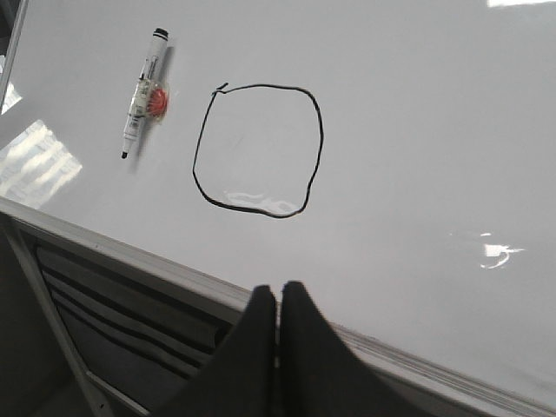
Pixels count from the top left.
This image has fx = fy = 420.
(1) In three-dimensional space, how far apart are the point at (x=274, y=38) and the point at (x=127, y=75)? Measure in centimetres. Digits only.
Solution: 19.8
(2) In three-dimensional space, how far apart are the point at (x=199, y=274) and the point at (x=421, y=22)? Measure in centimetres. Digits only.
Solution: 28.5
(3) In three-dimensional space, how far apart are the point at (x=157, y=201) and the point at (x=406, y=142)? Measure in centimetres. Digits only.
Solution: 25.8
(4) Could you check which is nearer to the camera, the point at (x=421, y=22) or the point at (x=199, y=274)?
Solution: point at (x=421, y=22)
(5) quick check: the point at (x=274, y=38) or the point at (x=127, y=75) closer to cam?
Solution: point at (x=274, y=38)
(6) I need to know which is nearer the camera, the point at (x=301, y=186) or the point at (x=157, y=201).
Solution: point at (x=301, y=186)
(7) What distance is the point at (x=406, y=142) from the camera at? Measure in centimetres. Digits only.
Solution: 31.7
